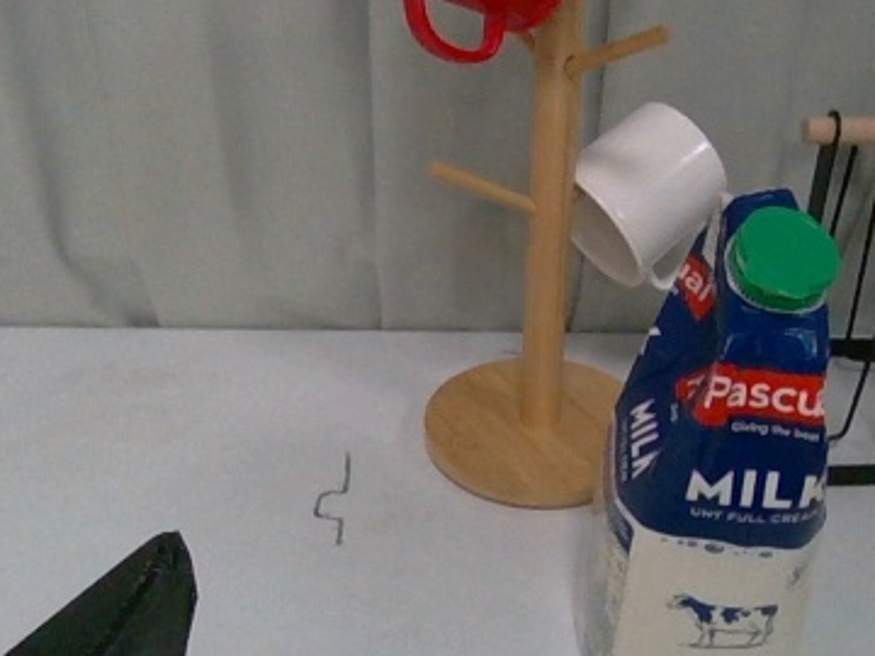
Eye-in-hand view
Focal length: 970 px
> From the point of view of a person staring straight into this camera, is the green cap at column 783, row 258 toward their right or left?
left
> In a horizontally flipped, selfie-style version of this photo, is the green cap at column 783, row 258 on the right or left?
left
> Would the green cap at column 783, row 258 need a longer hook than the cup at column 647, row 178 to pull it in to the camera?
no
